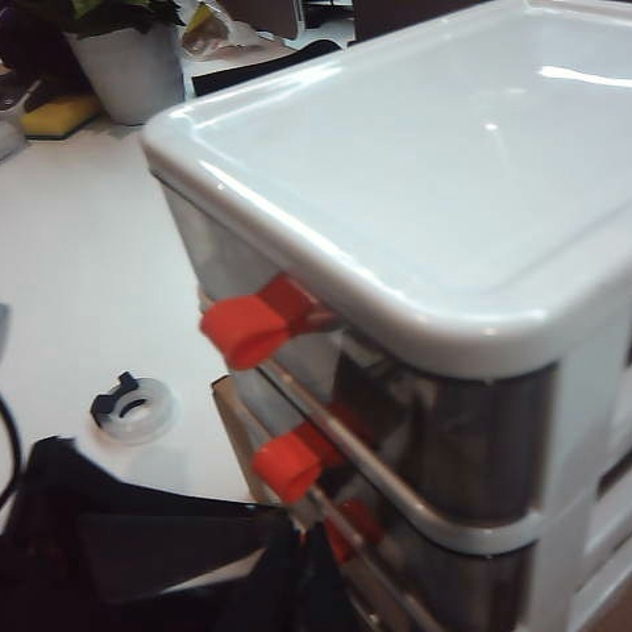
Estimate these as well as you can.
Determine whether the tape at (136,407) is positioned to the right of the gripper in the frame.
Nope
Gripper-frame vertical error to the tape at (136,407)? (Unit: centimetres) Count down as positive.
20.0
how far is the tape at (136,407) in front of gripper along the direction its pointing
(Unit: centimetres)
26.6
